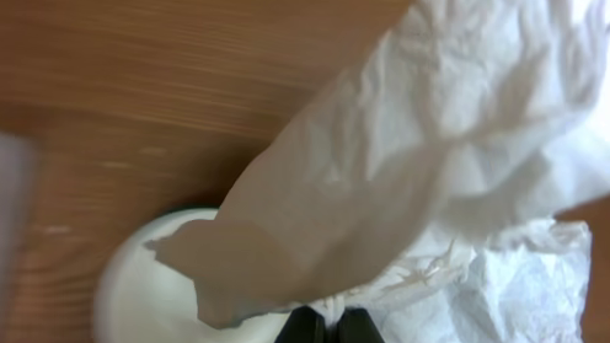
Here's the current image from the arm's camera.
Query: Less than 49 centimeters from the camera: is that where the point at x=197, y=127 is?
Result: Yes.
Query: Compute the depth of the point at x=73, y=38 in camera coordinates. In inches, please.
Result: Roughly 11.1 inches.
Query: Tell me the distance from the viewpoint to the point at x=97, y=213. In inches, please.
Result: Roughly 11.0 inches.
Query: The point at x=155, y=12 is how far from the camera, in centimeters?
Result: Roughly 28.4 centimeters.
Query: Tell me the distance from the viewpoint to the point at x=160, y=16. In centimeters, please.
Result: Roughly 28.4 centimeters.
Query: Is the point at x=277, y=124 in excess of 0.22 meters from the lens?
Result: Yes.
